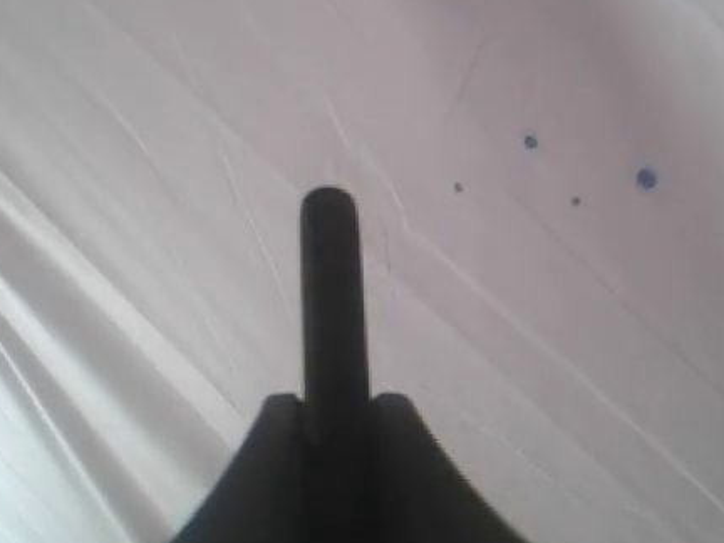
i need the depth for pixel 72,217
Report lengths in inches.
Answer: About 32.2 in.
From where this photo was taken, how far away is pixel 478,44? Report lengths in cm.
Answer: About 45.3 cm.
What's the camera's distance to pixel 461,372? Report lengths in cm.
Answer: About 57.7 cm.
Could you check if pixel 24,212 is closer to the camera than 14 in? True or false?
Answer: False.
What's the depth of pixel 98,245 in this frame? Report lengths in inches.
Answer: About 31.9 in.
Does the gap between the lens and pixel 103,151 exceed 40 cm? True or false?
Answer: True.
